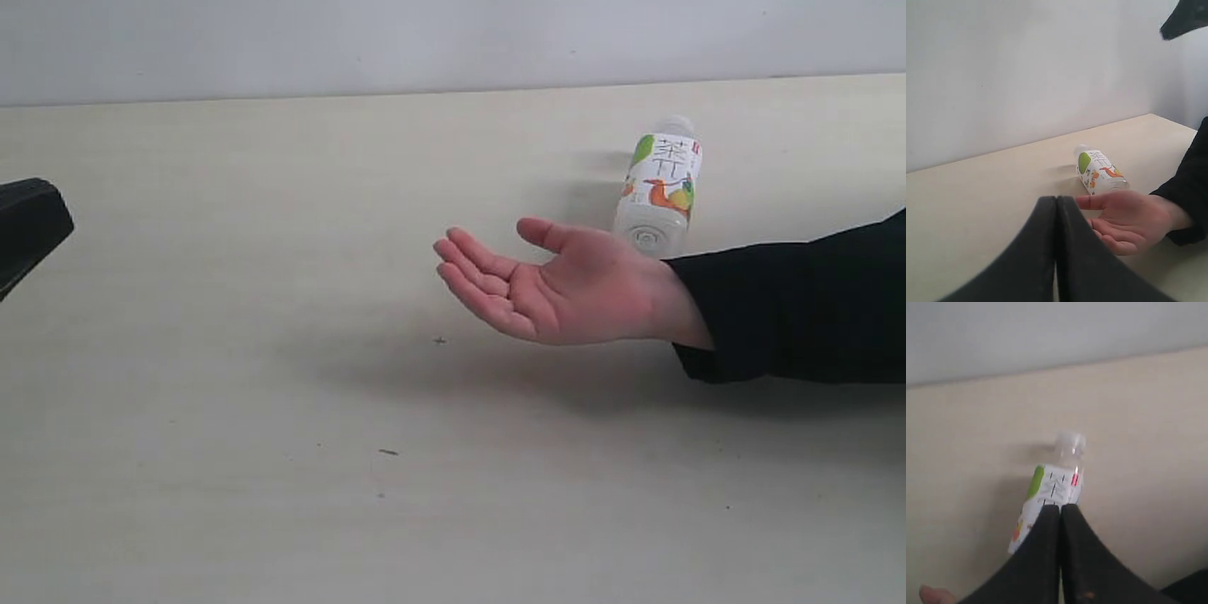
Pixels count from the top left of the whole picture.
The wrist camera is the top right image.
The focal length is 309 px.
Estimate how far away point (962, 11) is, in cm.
58.3
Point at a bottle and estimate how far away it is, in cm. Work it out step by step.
Pixel: (1098, 170)
Edges: (1083, 185), (1110, 161)
Apparent size = √((1110 - 1083)² + (185 - 161)²) = 36 px
True size ≈ 7.0 cm
Distance = focal length × true size / apparent size = 309 × 7.0 / 36 = 60.1 cm
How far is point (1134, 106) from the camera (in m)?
1.014
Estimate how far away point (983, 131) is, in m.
0.712
